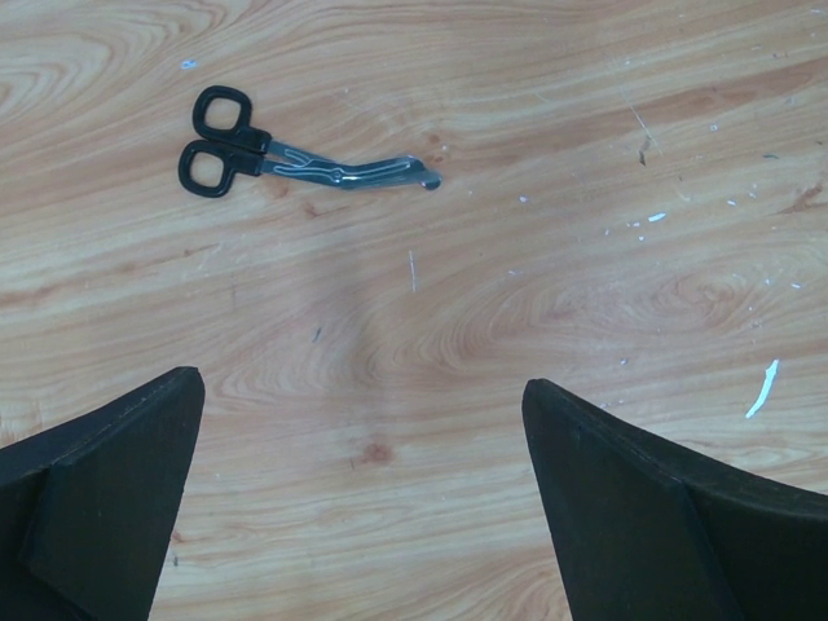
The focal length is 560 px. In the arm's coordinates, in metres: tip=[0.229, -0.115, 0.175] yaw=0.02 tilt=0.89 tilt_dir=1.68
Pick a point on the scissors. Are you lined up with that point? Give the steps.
Scissors: at (241, 145)
Spot straight below the gripper: (396, 352)
Offset right in the image ≈ -0.089 m
Offset up in the image ≈ 0.114 m
Image right, in the arm's axes = (cos(yaw), sin(yaw)) = (cos(0.02), sin(0.02)) = (1.000, 0.020)
Image up, in the arm's axes = (-sin(yaw), cos(yaw)) = (-0.020, 1.000)
Move = offset right × image right + offset up × image up = -0.089 × (1.000, 0.020) + 0.114 × (-0.020, 1.000) = (-0.091, 0.112) m
New position = tip + move = (0.229, -0.115) + (-0.091, 0.112) = (0.138, -0.003) m
Distance to move = √((-0.091)² + 0.112²) = 0.144 m
Lined up (within 0.02 m)? 0.144 ≥ 0.02, so no
